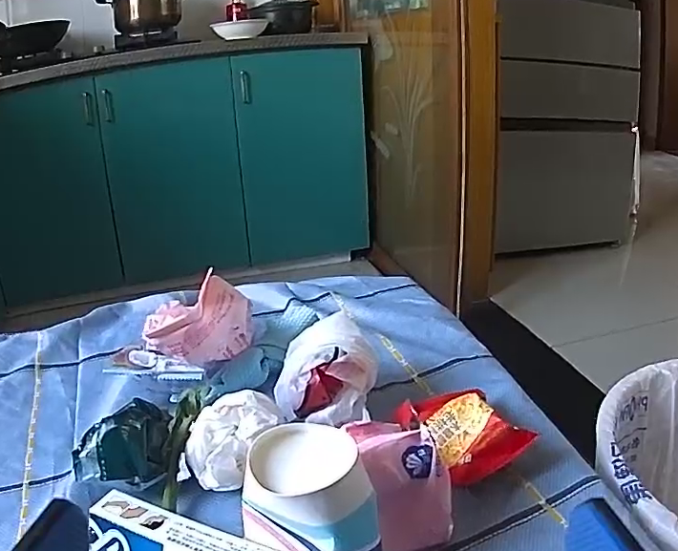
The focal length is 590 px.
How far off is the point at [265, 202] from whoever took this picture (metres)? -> Approx. 1.92 m
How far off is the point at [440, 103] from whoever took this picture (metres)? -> Approx. 1.44 m
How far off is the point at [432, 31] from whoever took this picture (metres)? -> Approx. 1.42 m
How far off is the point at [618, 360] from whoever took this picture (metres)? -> Approx. 1.44 m
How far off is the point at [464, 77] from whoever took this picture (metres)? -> Approx. 1.31 m
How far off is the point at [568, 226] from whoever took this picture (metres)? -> Approx. 2.09 m
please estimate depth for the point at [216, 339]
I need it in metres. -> Approx. 0.42 m
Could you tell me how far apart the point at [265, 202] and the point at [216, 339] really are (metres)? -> Approx. 1.53 m
